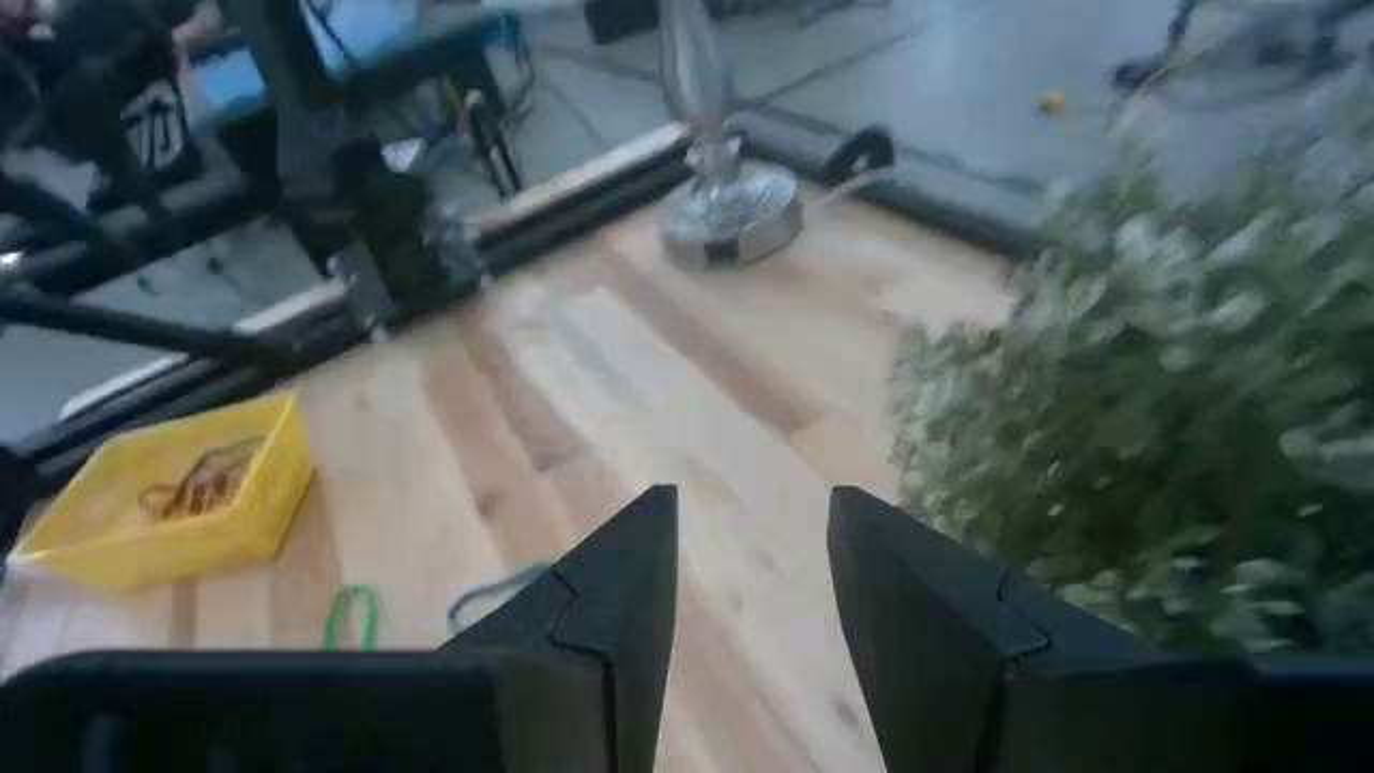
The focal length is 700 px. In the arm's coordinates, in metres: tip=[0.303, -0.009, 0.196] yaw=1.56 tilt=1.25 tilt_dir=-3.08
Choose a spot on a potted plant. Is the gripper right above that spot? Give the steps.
Potted plant: at (1162, 409)
Spot straight below the gripper: below the image
Error right in the image ≈ 0.081 m
Error up in the image ≈ 0.034 m
Image right, in the arm's axes = (cos(yaw), sin(yaw)) = (cos(1.56), sin(1.56)) = (0.011, 1.000)
Image up, in the arm's axes = (-sin(yaw), cos(yaw)) = (-1.000, 0.011)
Move = error right × image right + error up × image up = 0.081 × (0.011, 1.000) + 0.034 × (-1.000, 0.011) = (-0.033, 0.081) m
Goal = tip + move = (0.303, -0.009) + (-0.033, 0.081) = (0.270, 0.072) m
Length of the move = √((-0.033)² + 0.081²) = 0.087 m
Lined up (within 0.02 m)? 0.087 ≥ 0.02, so no
